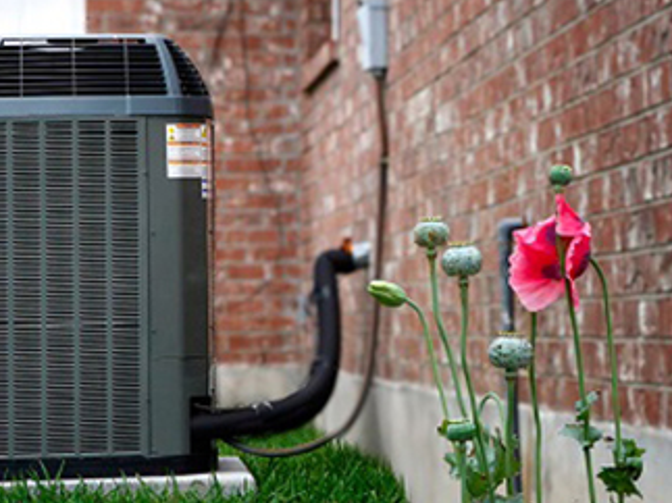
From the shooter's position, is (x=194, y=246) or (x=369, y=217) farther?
(x=369, y=217)

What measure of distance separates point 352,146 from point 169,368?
7.47ft

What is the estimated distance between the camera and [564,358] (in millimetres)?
3355

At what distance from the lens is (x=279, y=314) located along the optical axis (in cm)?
723

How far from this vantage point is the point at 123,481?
3568 millimetres

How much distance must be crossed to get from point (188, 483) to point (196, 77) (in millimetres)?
871

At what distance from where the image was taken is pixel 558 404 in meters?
3.41

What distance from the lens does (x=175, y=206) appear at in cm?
364

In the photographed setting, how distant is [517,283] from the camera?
2.17 m

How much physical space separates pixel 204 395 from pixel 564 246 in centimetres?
169

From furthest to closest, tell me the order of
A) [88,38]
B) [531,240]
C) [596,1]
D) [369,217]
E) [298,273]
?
[298,273] → [369,217] → [88,38] → [596,1] → [531,240]

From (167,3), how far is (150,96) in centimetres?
371

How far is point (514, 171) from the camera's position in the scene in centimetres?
373

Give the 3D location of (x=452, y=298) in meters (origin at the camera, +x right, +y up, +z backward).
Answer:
(0.29, -0.12, -4.29)

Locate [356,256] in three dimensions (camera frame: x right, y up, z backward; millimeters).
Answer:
(65, -16, -5336)

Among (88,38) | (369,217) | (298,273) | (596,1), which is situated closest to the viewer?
(596,1)

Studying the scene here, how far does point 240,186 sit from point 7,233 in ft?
11.9

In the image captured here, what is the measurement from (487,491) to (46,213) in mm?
1666

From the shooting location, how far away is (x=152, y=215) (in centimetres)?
363

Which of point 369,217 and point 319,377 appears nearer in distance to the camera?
point 319,377

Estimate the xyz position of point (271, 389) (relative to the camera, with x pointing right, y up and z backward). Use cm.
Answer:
(-27, -57, -714)

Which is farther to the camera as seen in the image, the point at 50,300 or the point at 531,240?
the point at 50,300

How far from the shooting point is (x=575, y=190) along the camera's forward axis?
330 cm
